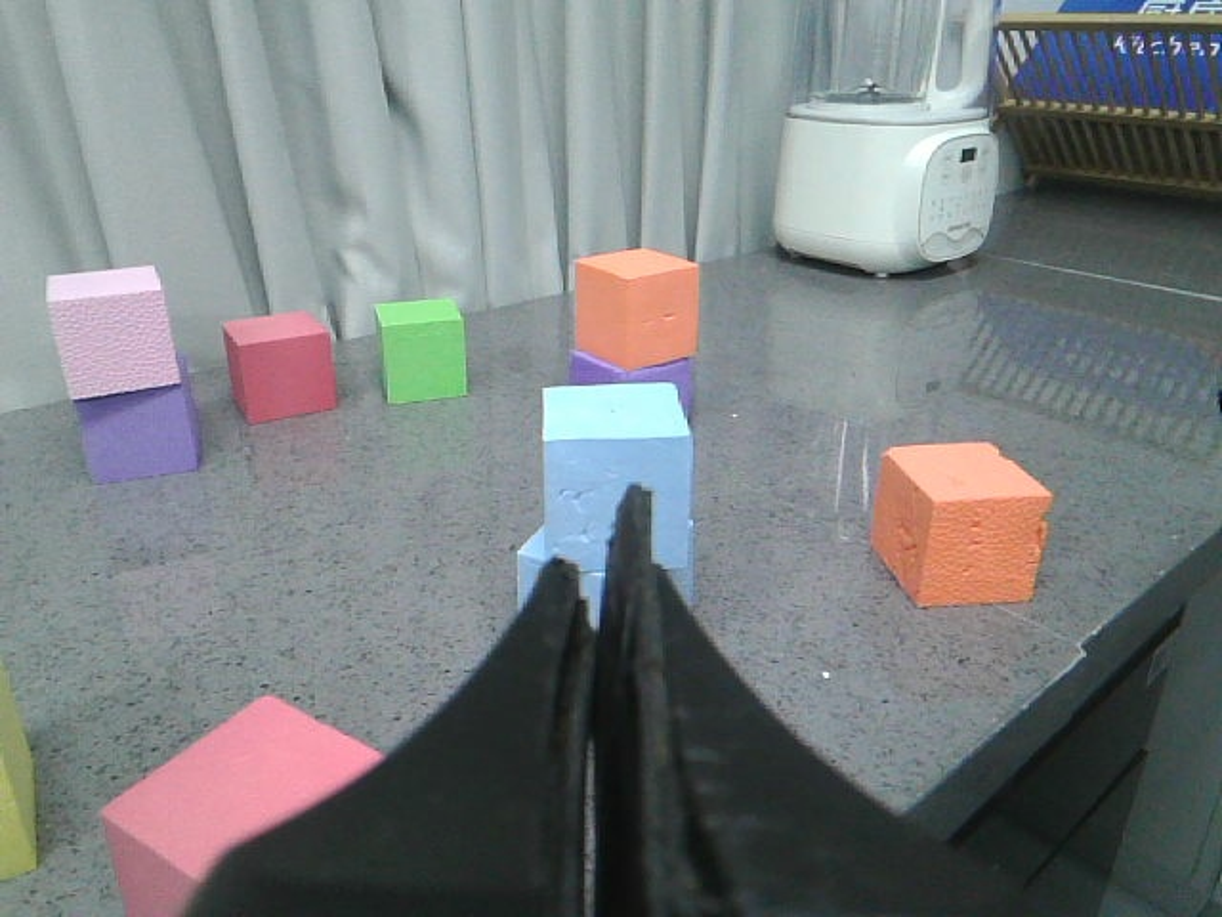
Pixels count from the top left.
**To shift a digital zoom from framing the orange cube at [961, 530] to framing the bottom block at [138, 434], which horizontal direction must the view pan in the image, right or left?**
left

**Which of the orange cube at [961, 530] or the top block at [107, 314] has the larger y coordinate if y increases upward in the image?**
the top block

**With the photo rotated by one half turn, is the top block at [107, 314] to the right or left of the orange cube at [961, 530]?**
right

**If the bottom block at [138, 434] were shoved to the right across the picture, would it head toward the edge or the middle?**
the middle

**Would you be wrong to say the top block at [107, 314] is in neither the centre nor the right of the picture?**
no

